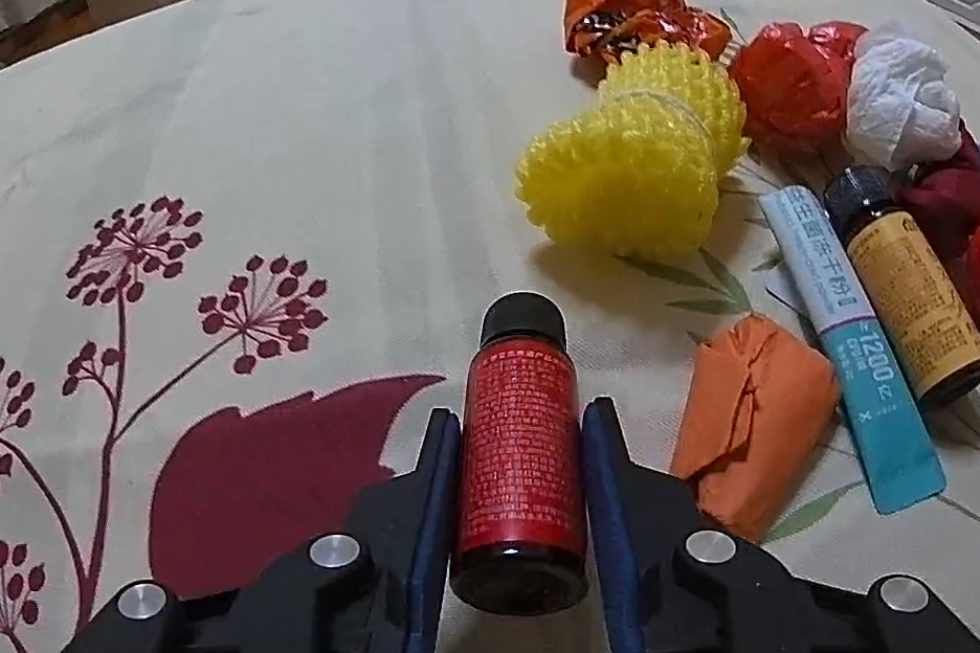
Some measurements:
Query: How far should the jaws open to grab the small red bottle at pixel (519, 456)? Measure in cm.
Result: around 2.1 cm
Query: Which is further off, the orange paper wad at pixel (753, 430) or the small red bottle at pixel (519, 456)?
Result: the orange paper wad
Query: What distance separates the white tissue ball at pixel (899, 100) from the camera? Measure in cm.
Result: around 17.1 cm
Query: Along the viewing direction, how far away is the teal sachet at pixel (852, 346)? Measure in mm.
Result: around 148 mm
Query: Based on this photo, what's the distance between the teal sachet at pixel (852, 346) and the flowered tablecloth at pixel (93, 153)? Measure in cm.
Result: around 30.4 cm
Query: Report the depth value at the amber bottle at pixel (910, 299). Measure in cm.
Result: around 14.5 cm
